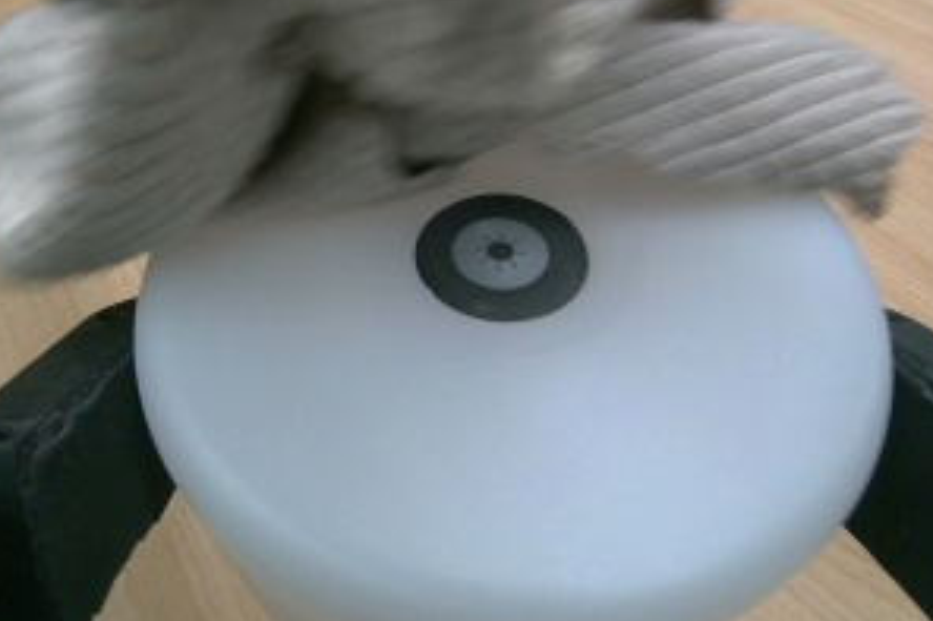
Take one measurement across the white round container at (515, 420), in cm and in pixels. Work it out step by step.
Real size ≈ 6.9 cm
Edges: (146, 406), (890, 406)
Size in the image = 890 − 146 = 744 px
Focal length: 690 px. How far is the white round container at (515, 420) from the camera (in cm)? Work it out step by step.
Distance from the camera = focal length × real size / size in the image = 690 × 6.9 / 744 = 6.4 cm
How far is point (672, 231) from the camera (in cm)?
7.0
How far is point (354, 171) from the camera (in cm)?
7.0
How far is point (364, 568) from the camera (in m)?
0.053
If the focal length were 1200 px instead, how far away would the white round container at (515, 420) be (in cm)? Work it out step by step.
Distance from the camera = focal length × real size / size in the image = 1200 × 6.9 / 744 = 11.1 cm
